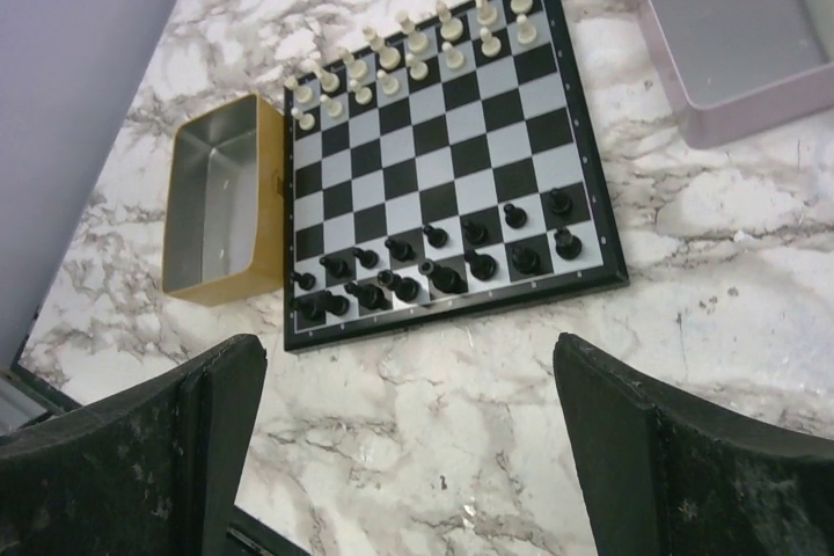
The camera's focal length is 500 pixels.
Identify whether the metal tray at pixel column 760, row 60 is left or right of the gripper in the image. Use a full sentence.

For alignment with the metal tray at pixel column 760, row 60, the direction of travel is right.

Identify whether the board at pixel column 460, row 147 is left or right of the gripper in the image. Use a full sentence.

For alignment with the board at pixel column 460, row 147, the direction of travel is right.

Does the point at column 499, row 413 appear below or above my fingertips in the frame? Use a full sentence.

The point at column 499, row 413 appears below the fingertips in the frame.

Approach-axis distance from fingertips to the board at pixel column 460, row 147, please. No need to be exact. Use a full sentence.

Ignoring sideways offset, the board at pixel column 460, row 147 is ahead of the fingertips along the gripper's pointing direction by 10 inches.

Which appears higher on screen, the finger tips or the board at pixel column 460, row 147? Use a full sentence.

In the 2D image, the board at pixel column 460, row 147 appears higher than the finger tips.

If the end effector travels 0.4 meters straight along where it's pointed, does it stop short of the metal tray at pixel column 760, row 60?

Nope.

